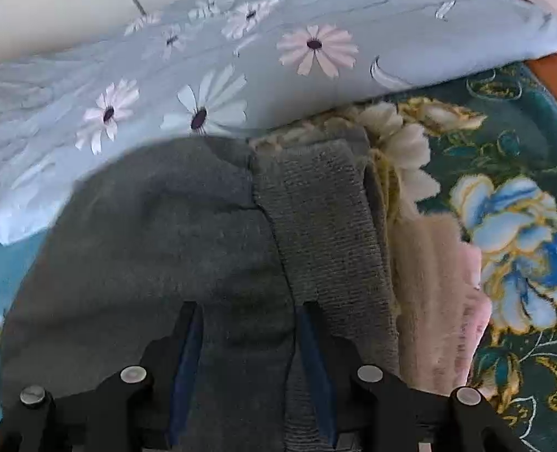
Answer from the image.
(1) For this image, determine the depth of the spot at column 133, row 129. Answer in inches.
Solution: Looks like 21 inches.
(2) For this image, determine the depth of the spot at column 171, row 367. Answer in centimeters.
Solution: Roughly 8 centimeters from the viewpoint.
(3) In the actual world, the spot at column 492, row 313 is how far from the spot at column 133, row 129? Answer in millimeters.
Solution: My estimate is 594 millimeters.
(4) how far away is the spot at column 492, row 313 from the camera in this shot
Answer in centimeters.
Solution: 27 centimeters from the camera.
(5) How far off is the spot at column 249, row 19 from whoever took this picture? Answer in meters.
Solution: It's 0.62 meters away.
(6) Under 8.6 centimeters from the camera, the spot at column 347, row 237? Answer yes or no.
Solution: No.
